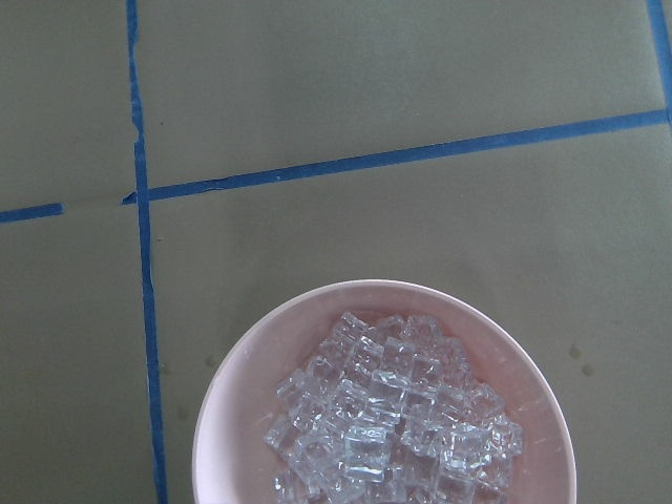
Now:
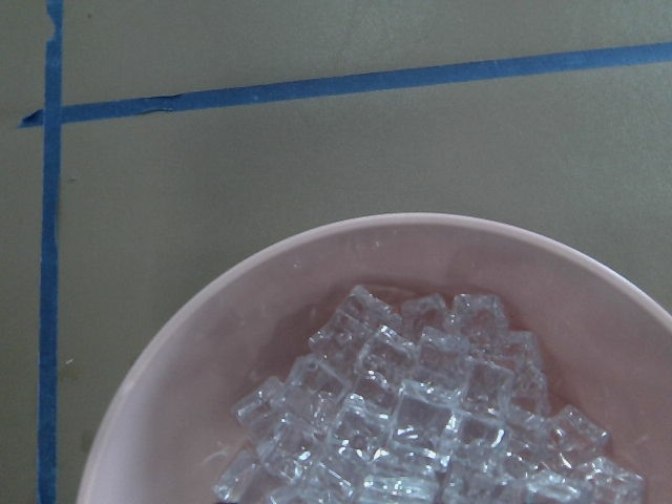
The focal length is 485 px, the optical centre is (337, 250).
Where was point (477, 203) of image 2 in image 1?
[431, 246]
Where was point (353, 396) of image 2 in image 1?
[344, 380]
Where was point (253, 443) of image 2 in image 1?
[286, 410]
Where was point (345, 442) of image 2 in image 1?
[341, 408]
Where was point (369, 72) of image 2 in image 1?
[355, 156]
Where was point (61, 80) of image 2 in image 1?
[146, 170]
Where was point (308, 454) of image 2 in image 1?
[320, 415]
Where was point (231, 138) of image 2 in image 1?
[263, 207]
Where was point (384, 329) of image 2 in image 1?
[363, 338]
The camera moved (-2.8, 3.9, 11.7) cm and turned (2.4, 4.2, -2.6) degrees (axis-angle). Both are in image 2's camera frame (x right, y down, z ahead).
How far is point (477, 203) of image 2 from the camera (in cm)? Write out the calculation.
Same point in image 1: (431, 246)
Lens distortion: small
Without the rotation = (431, 246) rotated by (-2.4, -4.2, 2.6) degrees = (394, 270)
Disparity in x = 394 - 477 = -83 px
Pixels from centre = 394 - 337 = 57 px
Depth = (focal length * move right - pixels from centre * move ahead) / disparity = (485 * (-2.8) - 57 * 11.7) / (-83) = (-1358 - 666.9) / (-83) = -2024.9 / (-83) = 24.4 cm
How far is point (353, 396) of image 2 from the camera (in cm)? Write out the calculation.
Same point in image 1: (344, 380)
Lens distortion: small
Without the rotation = (344, 380) rotated by (-2.4, -4.2, 2.6) degrees = (302, 402)
Disparity in x = 302 - 353 = -51 px
Pixels from centre = 302 - 337 = -35 px
Depth = (focal length * move right - pixels from centre * move ahead) / disparity = (485 * (-2.8) - (-35) * 11.7) / (-51) = (-1358 - (-409.5)) / (-51) = -948.5 / (-51) = 18.6 cm
